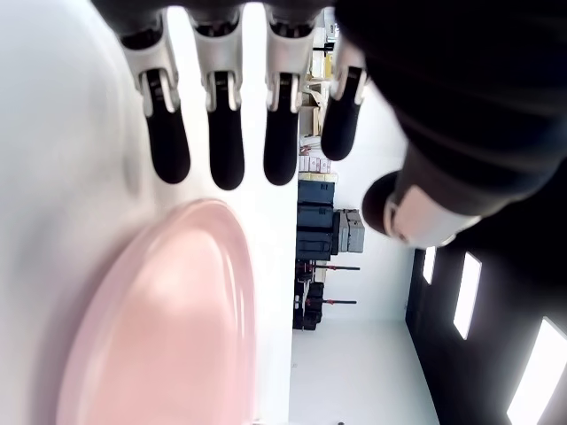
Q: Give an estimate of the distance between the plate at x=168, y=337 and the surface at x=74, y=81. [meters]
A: 0.11 m.
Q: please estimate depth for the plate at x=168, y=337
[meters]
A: 0.15 m.
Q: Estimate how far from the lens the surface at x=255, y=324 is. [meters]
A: 0.23 m.
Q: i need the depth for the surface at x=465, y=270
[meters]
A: 3.31 m.
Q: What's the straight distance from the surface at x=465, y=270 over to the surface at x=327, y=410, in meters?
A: 1.93 m.
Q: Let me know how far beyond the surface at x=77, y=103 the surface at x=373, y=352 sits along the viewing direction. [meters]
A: 3.83 m.
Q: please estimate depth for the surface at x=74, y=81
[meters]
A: 0.09 m.
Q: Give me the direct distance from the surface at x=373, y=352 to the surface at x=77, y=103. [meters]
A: 4.30 m.
